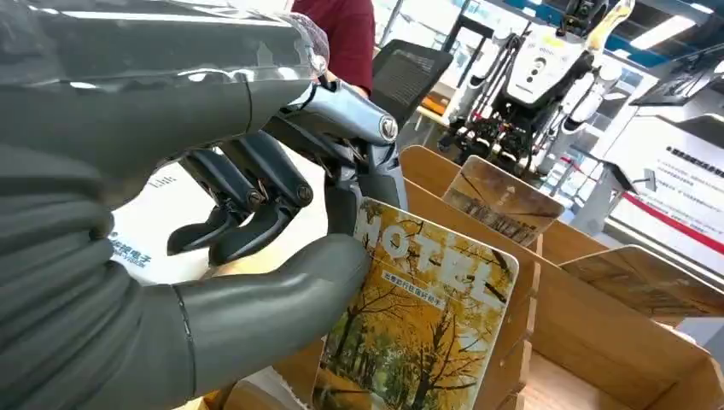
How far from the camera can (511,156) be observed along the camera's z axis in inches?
66.64

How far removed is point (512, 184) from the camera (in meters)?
0.176

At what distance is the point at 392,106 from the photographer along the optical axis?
1000 mm

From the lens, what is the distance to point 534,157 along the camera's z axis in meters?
1.671

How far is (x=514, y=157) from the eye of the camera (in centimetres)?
169.5

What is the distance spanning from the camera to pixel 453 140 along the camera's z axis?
174.5cm

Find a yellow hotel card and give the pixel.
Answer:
[423, 320]

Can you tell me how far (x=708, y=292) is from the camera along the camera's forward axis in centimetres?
13.7

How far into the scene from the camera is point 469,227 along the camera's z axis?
0.193 metres
